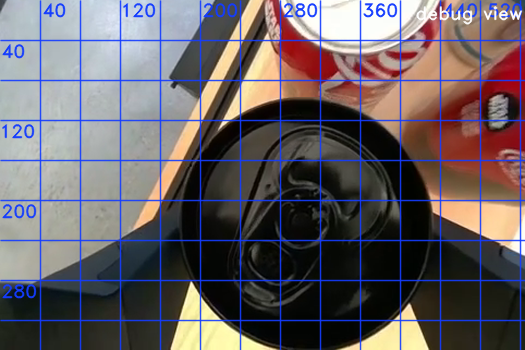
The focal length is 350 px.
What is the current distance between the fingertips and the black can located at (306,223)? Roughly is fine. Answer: About 3 centimetres.
